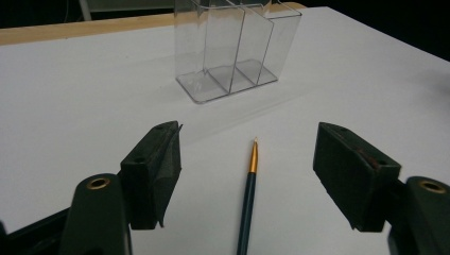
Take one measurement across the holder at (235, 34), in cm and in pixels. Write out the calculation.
True size ≈ 13.1 cm
Edges: (175, 51), (288, 51)
Size in pixels = 288 - 175 = 113 px
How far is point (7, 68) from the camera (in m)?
0.250
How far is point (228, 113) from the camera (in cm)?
25.2
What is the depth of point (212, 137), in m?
0.222
